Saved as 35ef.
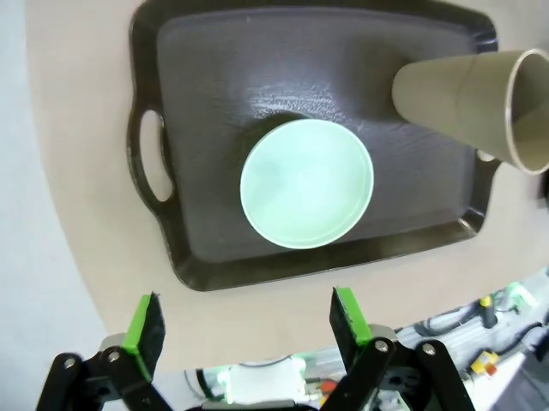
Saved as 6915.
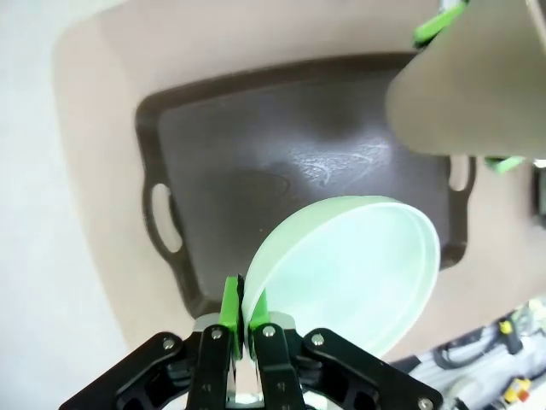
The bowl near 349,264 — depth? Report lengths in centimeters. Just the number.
16.6
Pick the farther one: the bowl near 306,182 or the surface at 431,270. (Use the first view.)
surface at 431,270
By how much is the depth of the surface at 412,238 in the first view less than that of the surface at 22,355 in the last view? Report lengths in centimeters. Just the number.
8.0
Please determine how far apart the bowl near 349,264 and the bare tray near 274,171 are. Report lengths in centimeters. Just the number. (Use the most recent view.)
21.8
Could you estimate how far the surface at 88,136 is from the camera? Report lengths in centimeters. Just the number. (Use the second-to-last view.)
26.5
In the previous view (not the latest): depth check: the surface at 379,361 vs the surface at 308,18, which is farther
surface at 308,18
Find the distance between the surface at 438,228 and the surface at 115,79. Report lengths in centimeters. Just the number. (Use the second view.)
47.8
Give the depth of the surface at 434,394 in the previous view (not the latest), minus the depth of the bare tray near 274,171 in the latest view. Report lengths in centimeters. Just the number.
-28.9
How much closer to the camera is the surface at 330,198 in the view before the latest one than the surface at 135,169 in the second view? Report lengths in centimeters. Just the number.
8.5
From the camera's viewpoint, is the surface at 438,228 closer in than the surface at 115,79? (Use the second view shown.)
No
